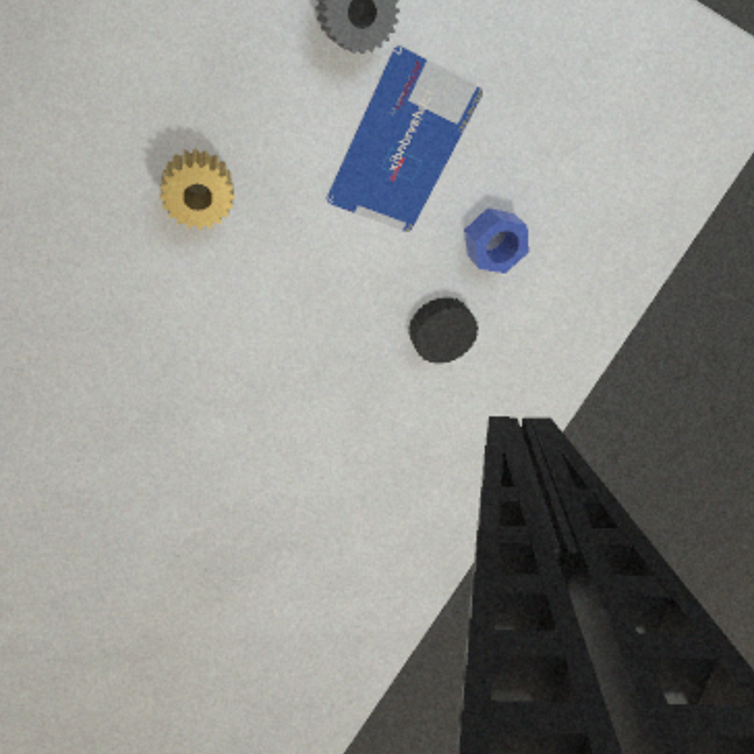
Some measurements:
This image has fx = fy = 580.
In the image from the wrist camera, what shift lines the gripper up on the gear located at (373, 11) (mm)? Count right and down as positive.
[-33, -82]
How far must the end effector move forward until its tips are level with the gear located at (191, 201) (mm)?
170
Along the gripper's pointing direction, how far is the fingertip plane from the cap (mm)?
215
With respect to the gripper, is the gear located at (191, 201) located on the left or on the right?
left
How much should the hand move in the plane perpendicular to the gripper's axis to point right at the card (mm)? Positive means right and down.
[-18, -22]
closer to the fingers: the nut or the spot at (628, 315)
nut
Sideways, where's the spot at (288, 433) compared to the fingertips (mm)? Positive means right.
-91
